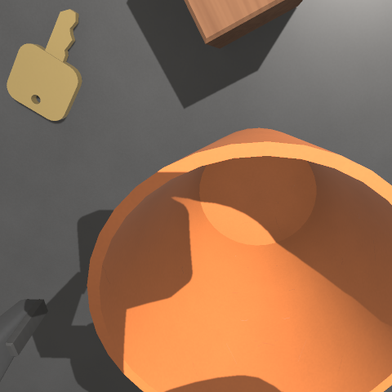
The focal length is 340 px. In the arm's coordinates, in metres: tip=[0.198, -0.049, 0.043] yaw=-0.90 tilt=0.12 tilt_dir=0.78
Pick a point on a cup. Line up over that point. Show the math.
Cup: at (264, 273)
Spot straight below the gripper: (246, 200)
Error right in the picture ≈ 0.009 m
Error up in the picture ≈ -0.027 m
Picture right, in the arm's axes = (cos(yaw), sin(yaw)) = (cos(-0.90), sin(-0.90)) = (0.622, -0.783)
Picture up, in the arm's axes = (-sin(yaw), cos(yaw)) = (0.783, 0.622)
Move = error right × picture right + error up × picture up = 0.009 × (0.622, -0.783) + (-0.027) × (0.783, 0.622) = (-0.016, -0.024) m
Goal = tip + move = (0.198, -0.049) + (-0.016, -0.024) = (0.182, -0.073) m
Distance to move = √((-0.016)² + (-0.024)²) = 0.029 m
Lined up before the move (within 0.02 m)? 0.029 ≥ 0.02, so no
